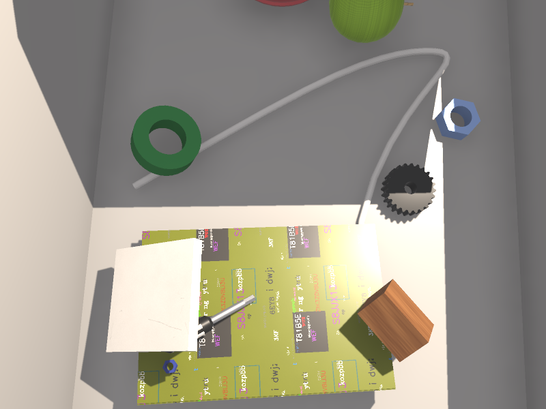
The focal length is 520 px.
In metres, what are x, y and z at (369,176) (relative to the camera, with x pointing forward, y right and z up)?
(0.478, 0.089, 0.026)

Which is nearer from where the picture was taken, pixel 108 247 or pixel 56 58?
pixel 56 58

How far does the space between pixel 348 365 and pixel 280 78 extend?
26.7 centimetres

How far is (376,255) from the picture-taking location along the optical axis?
0.450 metres

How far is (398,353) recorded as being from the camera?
39.8 centimetres

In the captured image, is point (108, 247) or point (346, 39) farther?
point (346, 39)

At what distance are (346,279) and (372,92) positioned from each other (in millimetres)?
183

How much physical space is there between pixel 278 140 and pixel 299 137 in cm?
2.0

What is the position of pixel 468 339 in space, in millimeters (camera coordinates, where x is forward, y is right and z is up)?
(455, 172, -119)

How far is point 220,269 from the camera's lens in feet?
1.429

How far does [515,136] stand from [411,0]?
0.168m

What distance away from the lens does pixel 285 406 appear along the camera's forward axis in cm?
43.8

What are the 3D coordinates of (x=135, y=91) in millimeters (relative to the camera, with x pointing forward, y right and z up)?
(483, -129, 107)

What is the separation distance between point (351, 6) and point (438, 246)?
0.741 feet

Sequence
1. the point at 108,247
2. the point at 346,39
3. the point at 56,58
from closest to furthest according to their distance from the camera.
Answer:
the point at 56,58 < the point at 108,247 < the point at 346,39

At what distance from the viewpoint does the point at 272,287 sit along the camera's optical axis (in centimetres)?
43.4

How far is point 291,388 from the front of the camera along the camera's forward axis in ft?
1.337

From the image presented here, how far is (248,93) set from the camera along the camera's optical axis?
1.600 feet

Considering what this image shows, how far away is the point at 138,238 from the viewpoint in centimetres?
45.9

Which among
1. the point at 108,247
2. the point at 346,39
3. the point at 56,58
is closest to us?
the point at 56,58

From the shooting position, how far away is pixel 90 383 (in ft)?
1.428

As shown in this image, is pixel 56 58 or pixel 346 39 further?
pixel 346 39

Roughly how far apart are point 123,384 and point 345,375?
187 millimetres
